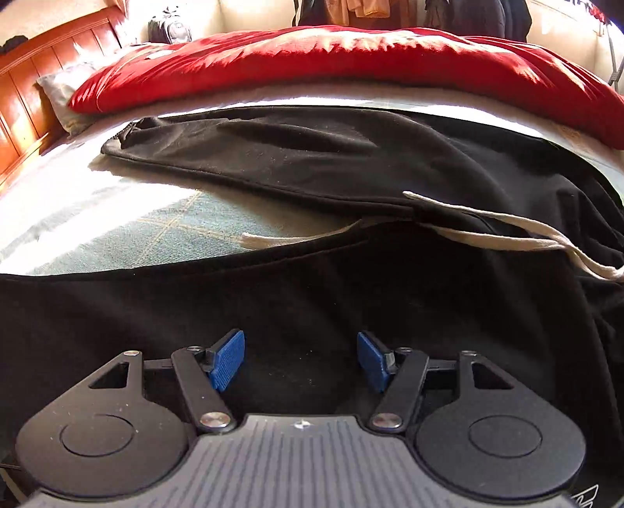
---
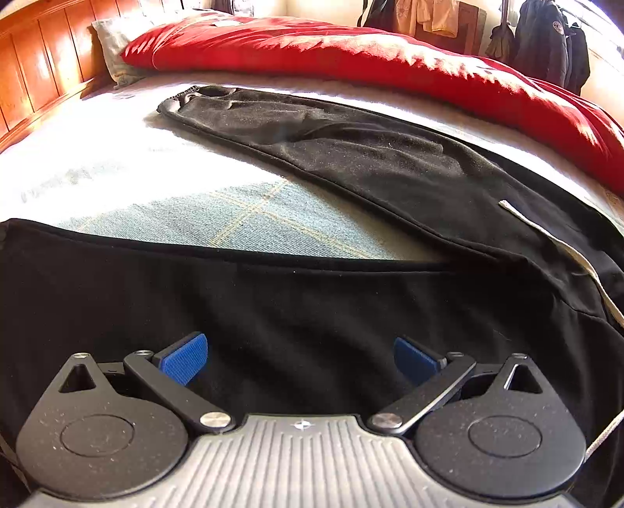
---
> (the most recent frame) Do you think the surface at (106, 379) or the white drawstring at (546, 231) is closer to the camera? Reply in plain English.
Looking at the surface at (106, 379) and the white drawstring at (546, 231), what sits nearer the lens is the surface at (106, 379).
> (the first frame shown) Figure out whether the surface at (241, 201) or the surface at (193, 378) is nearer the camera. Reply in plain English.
Between the surface at (193, 378) and the surface at (241, 201), the one that comes first in depth is the surface at (193, 378).
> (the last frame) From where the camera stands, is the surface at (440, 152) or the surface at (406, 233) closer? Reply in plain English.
Measured from the camera, the closer of the surface at (440, 152) and the surface at (406, 233) is the surface at (406, 233).
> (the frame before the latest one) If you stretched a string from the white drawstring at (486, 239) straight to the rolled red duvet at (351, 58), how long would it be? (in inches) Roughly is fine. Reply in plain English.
The segment joining the white drawstring at (486, 239) and the rolled red duvet at (351, 58) has a length of 19 inches.
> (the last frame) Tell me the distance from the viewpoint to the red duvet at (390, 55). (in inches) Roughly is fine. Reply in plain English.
From where the picture was taken, the red duvet at (390, 55) is about 18 inches away.
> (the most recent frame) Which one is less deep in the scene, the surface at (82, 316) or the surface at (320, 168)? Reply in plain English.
From the camera's viewpoint, the closer of the surface at (82, 316) and the surface at (320, 168) is the surface at (82, 316).
